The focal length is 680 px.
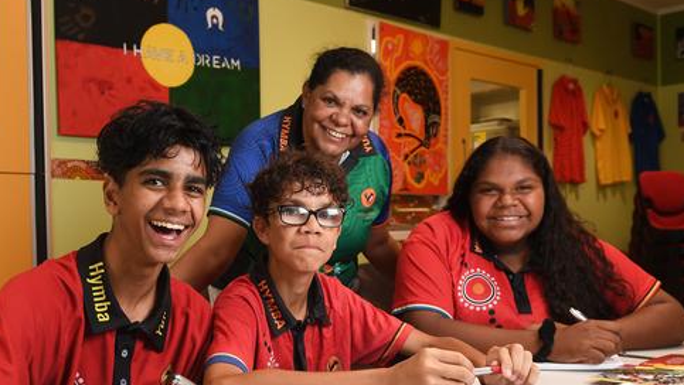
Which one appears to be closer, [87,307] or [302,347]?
[87,307]

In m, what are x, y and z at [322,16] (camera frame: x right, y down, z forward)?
(-0.11, -0.96, 3.77)

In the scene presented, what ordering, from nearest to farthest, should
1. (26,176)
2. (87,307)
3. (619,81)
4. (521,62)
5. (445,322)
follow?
(87,307), (445,322), (26,176), (521,62), (619,81)

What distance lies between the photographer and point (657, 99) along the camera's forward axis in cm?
653

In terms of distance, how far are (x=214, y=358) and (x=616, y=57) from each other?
5.76 metres

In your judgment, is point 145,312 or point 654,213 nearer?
point 145,312

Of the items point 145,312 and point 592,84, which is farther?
point 592,84

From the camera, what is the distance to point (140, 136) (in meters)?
1.11

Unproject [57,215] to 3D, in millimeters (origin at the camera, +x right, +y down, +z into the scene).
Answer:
(-1154, 94, 2713)

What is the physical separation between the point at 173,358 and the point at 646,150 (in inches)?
236

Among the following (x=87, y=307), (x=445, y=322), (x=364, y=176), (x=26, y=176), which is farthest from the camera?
(x=26, y=176)

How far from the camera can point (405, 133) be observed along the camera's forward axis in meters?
4.20

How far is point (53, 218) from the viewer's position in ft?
8.84

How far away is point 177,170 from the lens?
1118 millimetres

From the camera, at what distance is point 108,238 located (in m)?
1.15

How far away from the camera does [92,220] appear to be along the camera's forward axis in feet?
9.24

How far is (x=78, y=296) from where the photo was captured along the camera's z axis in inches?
41.5

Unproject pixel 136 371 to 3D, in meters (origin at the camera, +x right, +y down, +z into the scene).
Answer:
(-0.35, 0.30, 1.12)

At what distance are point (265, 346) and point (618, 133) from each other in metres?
5.41

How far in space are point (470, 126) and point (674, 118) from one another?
2812mm

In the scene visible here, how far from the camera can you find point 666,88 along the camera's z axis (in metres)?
6.52

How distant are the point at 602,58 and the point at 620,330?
15.7ft

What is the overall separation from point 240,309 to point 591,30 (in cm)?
530
